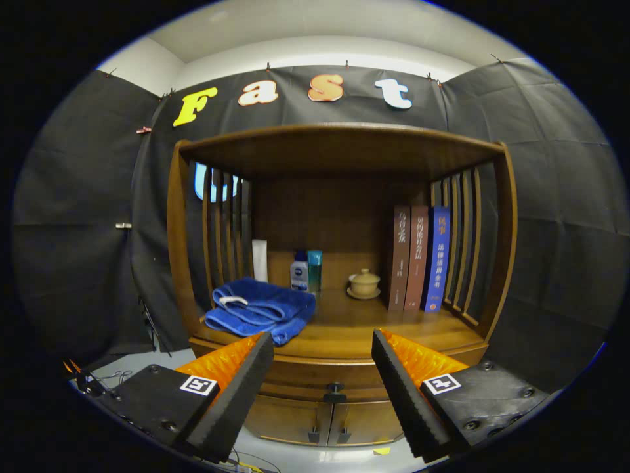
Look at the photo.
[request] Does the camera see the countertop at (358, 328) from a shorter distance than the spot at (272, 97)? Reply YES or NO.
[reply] YES
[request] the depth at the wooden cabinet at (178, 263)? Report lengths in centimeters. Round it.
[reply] The wooden cabinet at (178, 263) sits about 30 centimeters away.
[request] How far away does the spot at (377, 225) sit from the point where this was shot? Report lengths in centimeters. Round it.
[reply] It's 60 centimeters away.
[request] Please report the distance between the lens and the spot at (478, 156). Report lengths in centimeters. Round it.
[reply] Roughly 27 centimeters.
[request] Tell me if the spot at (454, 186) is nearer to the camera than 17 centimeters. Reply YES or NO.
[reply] NO
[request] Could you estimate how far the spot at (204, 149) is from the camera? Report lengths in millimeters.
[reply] Around 294 millimeters.
